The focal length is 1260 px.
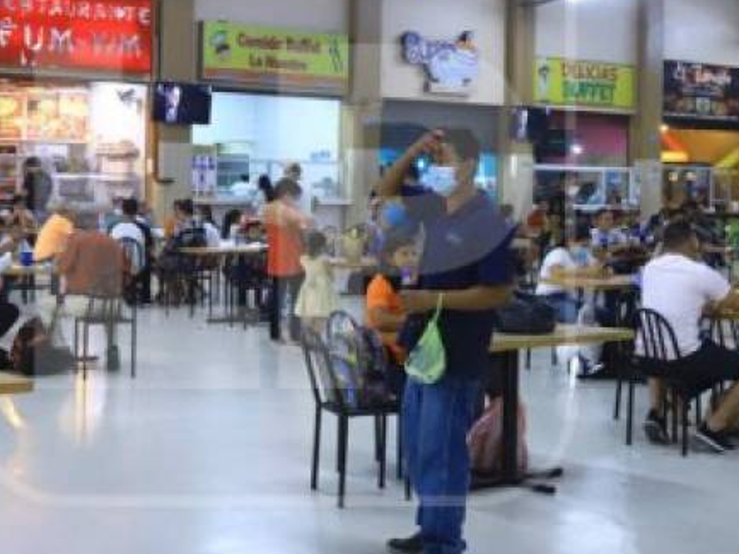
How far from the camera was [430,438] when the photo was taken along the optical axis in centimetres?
430

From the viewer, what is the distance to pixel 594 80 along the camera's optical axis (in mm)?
20016

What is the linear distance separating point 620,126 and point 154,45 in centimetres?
849

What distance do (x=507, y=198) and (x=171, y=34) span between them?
567cm

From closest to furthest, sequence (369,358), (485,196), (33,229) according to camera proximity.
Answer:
(485,196)
(369,358)
(33,229)

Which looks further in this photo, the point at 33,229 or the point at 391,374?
the point at 33,229

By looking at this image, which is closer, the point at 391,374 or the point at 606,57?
the point at 391,374

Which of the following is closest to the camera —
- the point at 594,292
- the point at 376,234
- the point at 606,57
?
the point at 376,234

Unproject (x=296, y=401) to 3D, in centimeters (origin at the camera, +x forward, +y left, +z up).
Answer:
(761, 44, -75)

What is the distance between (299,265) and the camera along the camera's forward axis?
1002cm

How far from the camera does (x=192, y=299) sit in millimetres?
12643

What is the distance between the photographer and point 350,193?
16.9 metres

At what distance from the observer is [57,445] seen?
6.10 metres

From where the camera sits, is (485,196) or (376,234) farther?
(376,234)

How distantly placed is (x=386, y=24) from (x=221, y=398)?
11.0m

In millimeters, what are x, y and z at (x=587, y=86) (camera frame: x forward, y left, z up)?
(19931, -3397, 2993)

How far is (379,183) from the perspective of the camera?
480cm

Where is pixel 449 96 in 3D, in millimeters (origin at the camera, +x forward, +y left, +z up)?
(18482, -1163, 2646)

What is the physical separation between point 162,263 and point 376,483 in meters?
7.35

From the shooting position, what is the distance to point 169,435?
6.47 metres

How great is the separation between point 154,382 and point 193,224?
5.08 m

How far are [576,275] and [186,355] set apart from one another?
9.47ft

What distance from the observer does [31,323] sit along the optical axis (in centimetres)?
817
